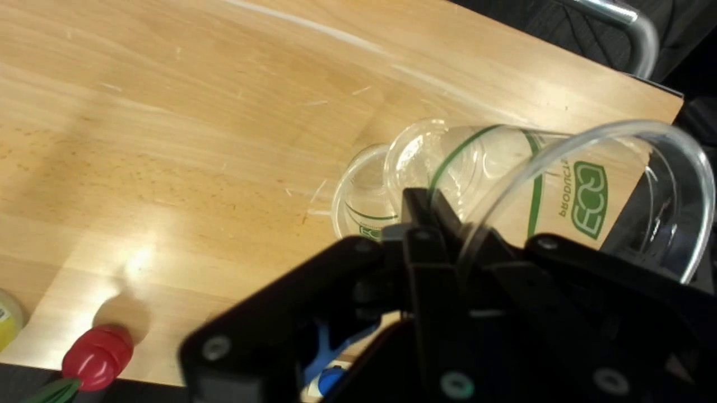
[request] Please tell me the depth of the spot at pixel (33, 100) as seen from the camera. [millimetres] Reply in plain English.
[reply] The depth of the spot at pixel (33, 100) is 342 mm.
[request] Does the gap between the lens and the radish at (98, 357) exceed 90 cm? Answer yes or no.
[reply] No
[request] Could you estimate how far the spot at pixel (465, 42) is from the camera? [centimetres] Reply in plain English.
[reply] The spot at pixel (465, 42) appears at a camera distance of 36.6 cm.
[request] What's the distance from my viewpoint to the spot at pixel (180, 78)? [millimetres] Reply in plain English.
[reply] From the lens, the spot at pixel (180, 78) is about 350 mm away.
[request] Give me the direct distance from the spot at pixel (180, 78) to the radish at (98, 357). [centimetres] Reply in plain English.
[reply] The radish at (98, 357) lies at a distance from the spot at pixel (180, 78) of about 25.6 cm.
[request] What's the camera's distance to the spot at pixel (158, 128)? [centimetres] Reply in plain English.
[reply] The camera sees the spot at pixel (158, 128) at a depth of 35.4 cm.
